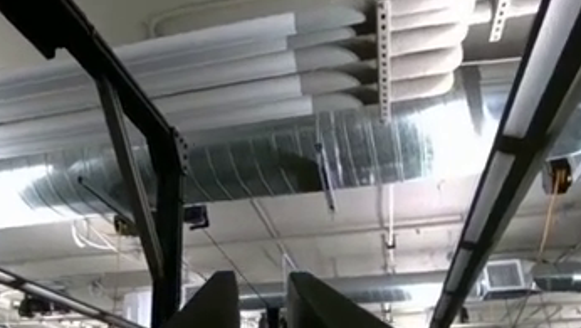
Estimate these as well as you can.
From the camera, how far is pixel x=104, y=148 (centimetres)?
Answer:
285.0
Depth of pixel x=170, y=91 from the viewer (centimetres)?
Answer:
215.7
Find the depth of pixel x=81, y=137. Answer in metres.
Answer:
2.456
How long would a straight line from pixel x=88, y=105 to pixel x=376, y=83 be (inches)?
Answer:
46.2
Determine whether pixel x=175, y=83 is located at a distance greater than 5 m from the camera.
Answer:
No.
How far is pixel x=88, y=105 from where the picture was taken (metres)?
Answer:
2.216
